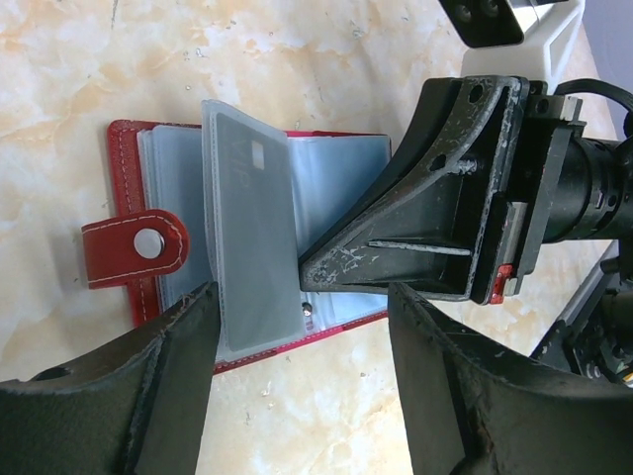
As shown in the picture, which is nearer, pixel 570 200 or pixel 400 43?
pixel 570 200

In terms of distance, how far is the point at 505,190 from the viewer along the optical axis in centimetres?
19.5

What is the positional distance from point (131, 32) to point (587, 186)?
21.8cm

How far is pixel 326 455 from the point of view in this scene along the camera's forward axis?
0.204 metres

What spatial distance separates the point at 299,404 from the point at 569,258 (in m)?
0.339

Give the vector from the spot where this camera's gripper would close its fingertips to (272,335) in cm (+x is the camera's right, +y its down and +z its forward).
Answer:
(-1.3, 2.0, 2.1)

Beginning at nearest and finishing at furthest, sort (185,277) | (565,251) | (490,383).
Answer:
(490,383) → (185,277) → (565,251)

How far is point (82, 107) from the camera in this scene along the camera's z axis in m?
0.156

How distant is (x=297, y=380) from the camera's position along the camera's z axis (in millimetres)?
200

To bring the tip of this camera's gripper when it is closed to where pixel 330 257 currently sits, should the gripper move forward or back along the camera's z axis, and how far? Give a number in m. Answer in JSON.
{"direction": "forward", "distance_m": 0.042}

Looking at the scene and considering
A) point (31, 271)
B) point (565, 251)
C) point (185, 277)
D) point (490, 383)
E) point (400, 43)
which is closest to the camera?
point (490, 383)

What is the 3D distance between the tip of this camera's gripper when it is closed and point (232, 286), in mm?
25

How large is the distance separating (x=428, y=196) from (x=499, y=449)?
0.144m

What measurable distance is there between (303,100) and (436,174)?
86 mm

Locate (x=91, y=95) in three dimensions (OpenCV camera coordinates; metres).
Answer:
(-0.086, -0.054, 0.159)

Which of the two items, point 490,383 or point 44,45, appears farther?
point 44,45

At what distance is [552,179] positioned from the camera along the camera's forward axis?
185 mm

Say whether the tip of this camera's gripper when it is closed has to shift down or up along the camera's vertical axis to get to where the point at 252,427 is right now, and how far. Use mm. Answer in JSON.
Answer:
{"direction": "down", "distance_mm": 62}

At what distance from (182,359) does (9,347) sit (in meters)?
0.073

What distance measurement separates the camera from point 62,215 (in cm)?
14.7

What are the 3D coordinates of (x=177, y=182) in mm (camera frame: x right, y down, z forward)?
(-56, -22, 171)

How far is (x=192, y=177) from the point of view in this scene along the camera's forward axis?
17.6 cm

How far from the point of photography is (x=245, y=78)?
20.6 cm

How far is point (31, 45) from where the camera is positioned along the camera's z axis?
0.148 meters

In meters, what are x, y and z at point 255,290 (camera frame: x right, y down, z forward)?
(-0.023, 0.020, 0.163)

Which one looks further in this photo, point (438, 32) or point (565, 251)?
point (565, 251)

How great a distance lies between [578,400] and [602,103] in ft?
2.100
